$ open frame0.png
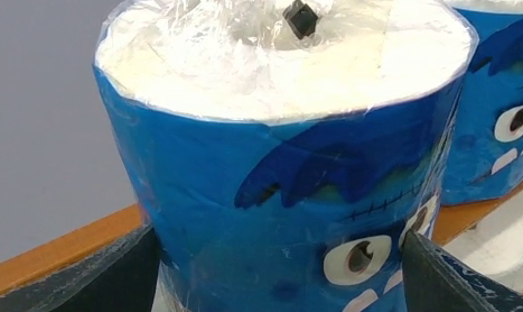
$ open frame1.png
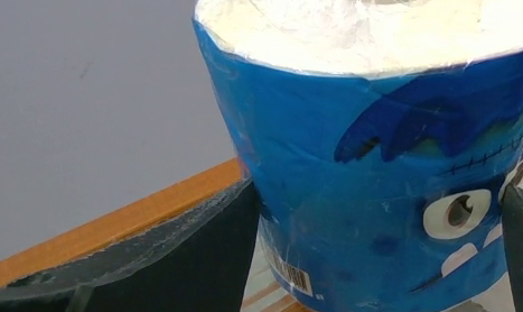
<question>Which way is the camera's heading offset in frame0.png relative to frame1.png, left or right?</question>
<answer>Right</answer>
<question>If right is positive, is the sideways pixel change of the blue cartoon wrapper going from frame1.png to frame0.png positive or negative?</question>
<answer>Negative</answer>
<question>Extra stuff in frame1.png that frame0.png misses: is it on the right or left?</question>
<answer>Left</answer>
